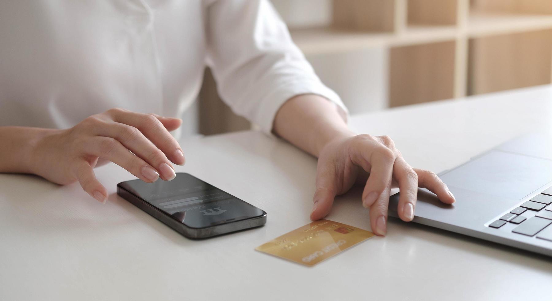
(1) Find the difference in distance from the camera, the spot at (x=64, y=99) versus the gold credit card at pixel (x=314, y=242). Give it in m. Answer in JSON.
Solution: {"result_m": 0.300}
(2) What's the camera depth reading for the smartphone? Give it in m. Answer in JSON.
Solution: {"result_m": 0.719}
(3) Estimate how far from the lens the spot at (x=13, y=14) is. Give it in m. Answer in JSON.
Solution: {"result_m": 0.901}
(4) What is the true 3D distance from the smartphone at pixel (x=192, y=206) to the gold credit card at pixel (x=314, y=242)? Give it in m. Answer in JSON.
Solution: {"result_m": 0.119}
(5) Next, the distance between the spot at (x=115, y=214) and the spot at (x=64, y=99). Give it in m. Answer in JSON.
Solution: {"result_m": 0.288}
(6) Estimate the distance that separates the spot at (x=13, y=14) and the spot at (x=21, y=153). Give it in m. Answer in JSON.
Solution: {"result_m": 0.179}
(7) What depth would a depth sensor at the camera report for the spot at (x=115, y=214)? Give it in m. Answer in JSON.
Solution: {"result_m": 0.728}
